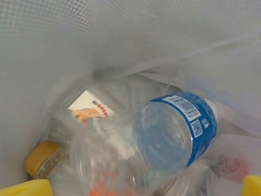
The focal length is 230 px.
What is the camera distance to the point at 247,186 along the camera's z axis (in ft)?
0.281

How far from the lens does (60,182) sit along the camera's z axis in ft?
0.793

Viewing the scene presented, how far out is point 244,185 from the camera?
3.50 inches

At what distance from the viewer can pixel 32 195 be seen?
8.1 cm

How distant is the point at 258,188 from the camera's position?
78 mm
